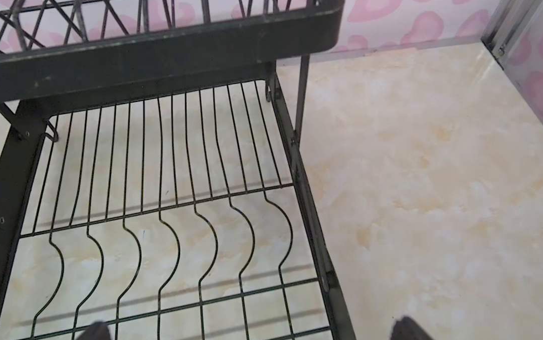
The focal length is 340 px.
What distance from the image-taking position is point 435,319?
0.31 meters

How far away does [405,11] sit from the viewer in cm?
47.3

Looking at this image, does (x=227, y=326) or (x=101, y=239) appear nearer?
(x=227, y=326)

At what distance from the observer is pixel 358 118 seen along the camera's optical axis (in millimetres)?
421

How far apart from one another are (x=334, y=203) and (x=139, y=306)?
0.21m

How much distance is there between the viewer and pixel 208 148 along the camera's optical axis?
38.4cm

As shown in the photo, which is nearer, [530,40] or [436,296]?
[436,296]

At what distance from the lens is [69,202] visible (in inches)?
13.86

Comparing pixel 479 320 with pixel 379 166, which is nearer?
pixel 479 320

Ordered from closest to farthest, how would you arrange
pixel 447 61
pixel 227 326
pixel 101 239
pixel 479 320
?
pixel 227 326, pixel 479 320, pixel 101 239, pixel 447 61

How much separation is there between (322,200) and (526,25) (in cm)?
39.0

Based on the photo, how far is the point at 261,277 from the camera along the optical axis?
30.5 centimetres

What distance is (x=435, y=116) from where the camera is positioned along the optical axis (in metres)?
0.42

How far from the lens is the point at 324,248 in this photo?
26.9 centimetres

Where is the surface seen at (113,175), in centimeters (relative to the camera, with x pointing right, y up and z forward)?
(-17.9, -0.5, 36.6)

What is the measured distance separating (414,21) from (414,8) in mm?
20

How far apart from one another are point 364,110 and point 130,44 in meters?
0.35

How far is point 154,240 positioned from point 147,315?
64 mm

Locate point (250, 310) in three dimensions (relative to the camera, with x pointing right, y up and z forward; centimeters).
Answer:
(-1.9, -11.0, 29.0)

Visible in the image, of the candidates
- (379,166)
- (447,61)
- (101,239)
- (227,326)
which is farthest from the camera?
(447,61)

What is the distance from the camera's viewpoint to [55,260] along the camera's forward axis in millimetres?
321

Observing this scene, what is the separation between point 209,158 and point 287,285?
0.507 ft

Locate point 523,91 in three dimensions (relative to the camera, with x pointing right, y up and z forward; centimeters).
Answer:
(36.3, 10.8, 51.0)
